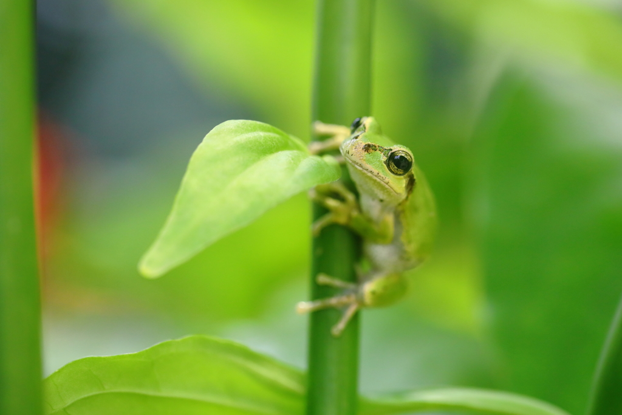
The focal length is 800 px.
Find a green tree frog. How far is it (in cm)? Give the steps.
Location: (373, 215)
Edges: (373, 118), (375, 305)
Size in the image = sqrt((375 - 373)^2 + (305 - 118)^2) = 187 px
Real size ≈ 2.7 cm
Distance from the camera = focal length * real size / size in the image = 800 * 2.7 / 187 = 11.6 cm
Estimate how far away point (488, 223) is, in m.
0.14
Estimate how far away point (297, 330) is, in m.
0.17
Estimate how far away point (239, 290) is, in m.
0.17
